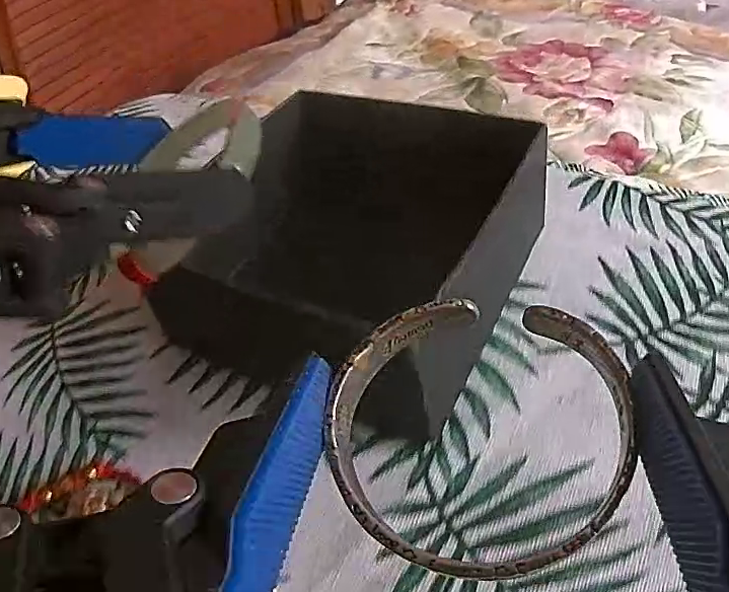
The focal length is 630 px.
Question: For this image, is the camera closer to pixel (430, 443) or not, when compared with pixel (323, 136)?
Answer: yes

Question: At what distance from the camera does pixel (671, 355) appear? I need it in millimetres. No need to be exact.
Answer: It's roughly 217 millimetres from the lens.

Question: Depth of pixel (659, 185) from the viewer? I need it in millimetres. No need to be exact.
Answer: Somewhere near 731 millimetres.

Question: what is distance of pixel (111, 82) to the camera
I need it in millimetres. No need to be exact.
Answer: Somewhere near 1009 millimetres.

